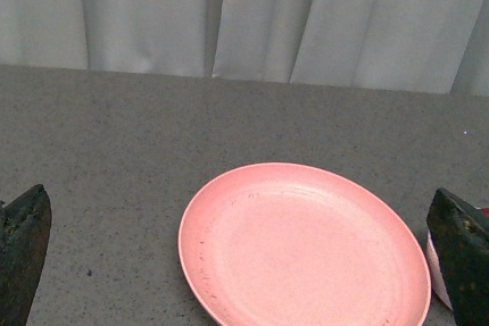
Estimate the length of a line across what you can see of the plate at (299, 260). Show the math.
Real size ≈ 22.1 cm
Opposite edges: (188, 208), (421, 324)
Size in pixels = √((421 - 188)² + (324 - 208)²) = 260 px
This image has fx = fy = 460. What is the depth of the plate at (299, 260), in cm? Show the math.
Depth = focal length · real size / size in pixels = 460 · 22.1 / 260 = 39.1 cm
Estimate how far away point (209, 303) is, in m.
0.369
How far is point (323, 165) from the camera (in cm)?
56.0
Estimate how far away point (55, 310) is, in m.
0.379
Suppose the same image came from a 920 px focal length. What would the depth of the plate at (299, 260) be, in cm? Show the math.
Depth = focal length · real size / size in pixels = 920 · 22.1 / 260 = 78.2 cm
